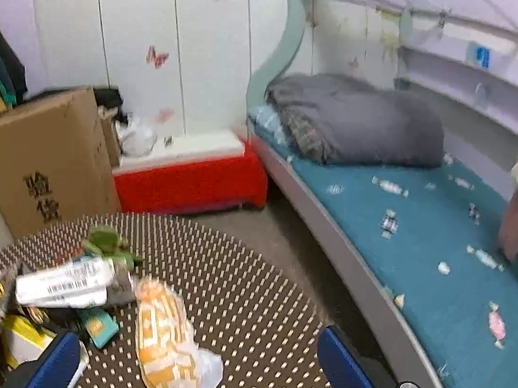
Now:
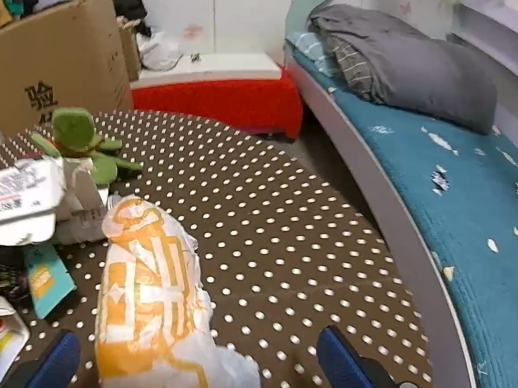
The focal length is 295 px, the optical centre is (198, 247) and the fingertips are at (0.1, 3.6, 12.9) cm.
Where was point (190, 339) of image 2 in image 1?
[184, 343]
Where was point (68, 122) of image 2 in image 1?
[100, 234]
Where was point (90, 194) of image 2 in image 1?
[123, 277]
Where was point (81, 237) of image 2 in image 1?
[114, 301]
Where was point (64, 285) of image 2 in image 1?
[111, 328]
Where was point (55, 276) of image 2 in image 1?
[105, 323]
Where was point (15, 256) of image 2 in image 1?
[74, 313]
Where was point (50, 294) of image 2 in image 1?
[102, 333]
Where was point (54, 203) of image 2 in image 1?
[105, 282]
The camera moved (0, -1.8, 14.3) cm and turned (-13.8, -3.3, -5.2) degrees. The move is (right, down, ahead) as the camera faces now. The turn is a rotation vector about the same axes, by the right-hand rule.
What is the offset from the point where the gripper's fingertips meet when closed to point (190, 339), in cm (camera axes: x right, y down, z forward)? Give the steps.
Match in image 1: (184, 343)
Lens distortion: small
With the camera's turn undone = (184, 343) rotated by (13.8, 3.3, 5.2) degrees = (196, 268)
Disparity in y = 268 - 339 = -71 px
Pixels from centre = 268 - 247 = 21 px
Depth = (focal length * move down - pixels from centre * move ahead) / disparity = (295 * (-1.8) - 21 * 14.3) / (-71) = (-531 - 300.3) / (-71) = -831.3 / (-71) = 11.7 cm
Right of the camera ≈ -0.3 cm
Down from the camera ≈ 3.8 cm
From the fingertips = (right, down, depth) - fingertips = (-0.3, 3.8, 11.7) - (0.1, 3.6, 12.9) = (-0.4, 0.2, -1.2) cm
Between the fingers? yes
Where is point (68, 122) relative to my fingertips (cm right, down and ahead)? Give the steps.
Match in image 1: (100, 234)
Lens distortion: too large to triangulate
Depth ≈ 16.5 cm
Right of the camera ≈ -8.4 cm
Down from the camera ≈ -8.0 cm
From the fingertips = (right, down, depth) - fingertips = (-8.4, -8.0, 16.5) - (0.1, 3.6, 12.9) = (-8.5, -11.6, 3.6) cm
Between the fingers? no
